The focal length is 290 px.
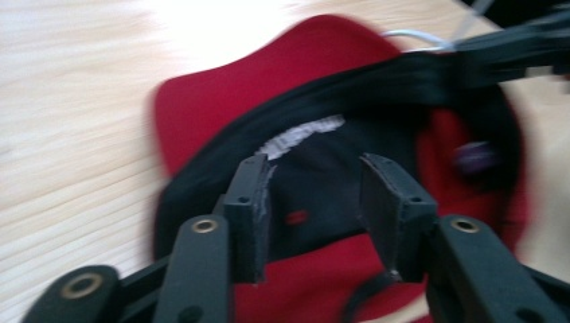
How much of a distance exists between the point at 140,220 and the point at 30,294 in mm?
61

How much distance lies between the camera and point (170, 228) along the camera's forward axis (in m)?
0.170

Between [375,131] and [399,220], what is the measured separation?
0.149 m

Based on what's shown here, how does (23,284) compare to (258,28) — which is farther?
(258,28)

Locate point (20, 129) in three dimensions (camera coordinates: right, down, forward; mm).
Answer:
(-183, -22, 200)

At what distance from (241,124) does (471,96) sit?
0.146 metres

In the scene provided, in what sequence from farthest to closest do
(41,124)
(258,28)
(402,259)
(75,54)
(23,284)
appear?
(258,28) > (75,54) > (41,124) > (23,284) > (402,259)

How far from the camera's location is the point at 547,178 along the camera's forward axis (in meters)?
0.284

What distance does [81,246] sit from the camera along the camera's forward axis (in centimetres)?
16.7

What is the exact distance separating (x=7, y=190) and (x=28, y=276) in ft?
0.192

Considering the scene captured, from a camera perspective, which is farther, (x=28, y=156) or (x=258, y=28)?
(x=258, y=28)

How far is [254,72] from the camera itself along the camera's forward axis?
0.261 m

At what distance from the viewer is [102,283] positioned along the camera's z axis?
5.5 cm

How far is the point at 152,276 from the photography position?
0.209 ft

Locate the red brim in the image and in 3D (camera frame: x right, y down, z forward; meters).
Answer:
(222, 101), at (-0.050, -0.048, 0.235)

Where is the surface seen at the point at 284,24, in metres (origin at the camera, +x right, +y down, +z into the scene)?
(-0.001, -0.162, 0.344)

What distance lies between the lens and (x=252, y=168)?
0.303ft

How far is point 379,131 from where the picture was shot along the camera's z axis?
0.695 feet
